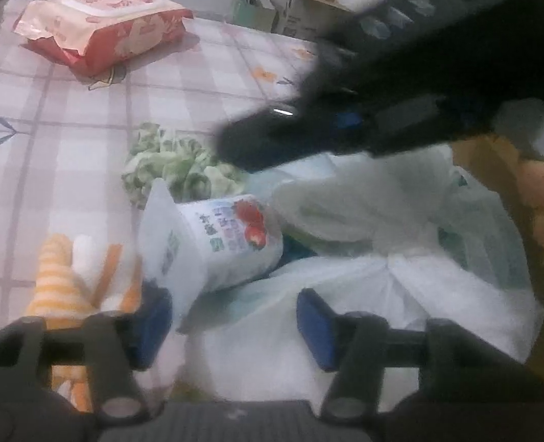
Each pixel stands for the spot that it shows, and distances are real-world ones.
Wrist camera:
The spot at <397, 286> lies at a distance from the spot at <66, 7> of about 38 centimeters.
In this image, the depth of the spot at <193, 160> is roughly 24 centimeters.
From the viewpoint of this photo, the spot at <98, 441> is 5 centimeters away.
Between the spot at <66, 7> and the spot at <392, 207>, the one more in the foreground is the spot at <392, 207>.
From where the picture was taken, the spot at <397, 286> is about 17 centimeters away.
